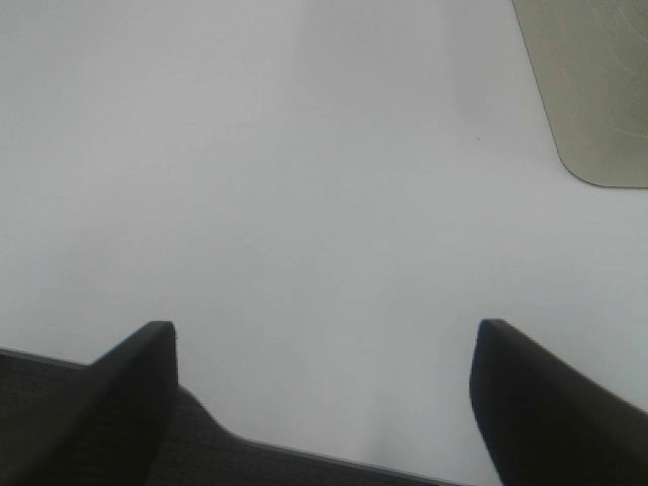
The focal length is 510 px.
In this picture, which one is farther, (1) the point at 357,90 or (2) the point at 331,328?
(1) the point at 357,90

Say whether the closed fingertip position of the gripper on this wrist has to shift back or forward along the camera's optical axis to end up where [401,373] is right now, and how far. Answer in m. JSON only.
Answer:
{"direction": "forward", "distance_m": 0.209}

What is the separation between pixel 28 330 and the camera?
0.341 meters

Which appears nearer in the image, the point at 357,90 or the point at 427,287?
the point at 427,287

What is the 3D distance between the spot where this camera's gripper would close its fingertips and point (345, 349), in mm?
223

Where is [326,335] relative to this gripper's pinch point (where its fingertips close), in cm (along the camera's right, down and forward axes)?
(0.1, 4.3, 22.1)

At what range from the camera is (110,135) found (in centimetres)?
43.2

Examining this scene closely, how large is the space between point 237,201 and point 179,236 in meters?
0.051

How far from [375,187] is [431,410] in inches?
6.83

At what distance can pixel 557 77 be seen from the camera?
429mm

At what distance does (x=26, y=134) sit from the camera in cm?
43.2

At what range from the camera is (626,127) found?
357mm

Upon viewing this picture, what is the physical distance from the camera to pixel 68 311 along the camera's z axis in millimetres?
349

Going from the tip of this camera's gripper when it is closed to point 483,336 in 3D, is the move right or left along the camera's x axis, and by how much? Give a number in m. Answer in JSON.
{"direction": "right", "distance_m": 0.036}

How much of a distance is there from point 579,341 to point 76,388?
1.103ft

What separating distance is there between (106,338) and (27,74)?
281 mm

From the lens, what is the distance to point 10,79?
0.466 m

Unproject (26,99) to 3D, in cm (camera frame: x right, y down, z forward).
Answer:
(-26.3, -11.1, 45.2)

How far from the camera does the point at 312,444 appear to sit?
1.003 feet

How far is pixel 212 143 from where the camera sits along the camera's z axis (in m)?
0.429

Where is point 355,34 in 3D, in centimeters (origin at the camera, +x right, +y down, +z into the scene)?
(3.1, -18.9, 50.5)

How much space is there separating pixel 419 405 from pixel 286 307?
4.25 inches

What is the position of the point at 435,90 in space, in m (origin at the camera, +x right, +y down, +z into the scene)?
(0.102, -0.124, 0.466)

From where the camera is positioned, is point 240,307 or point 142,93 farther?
point 142,93

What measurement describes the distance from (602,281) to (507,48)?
0.251 meters
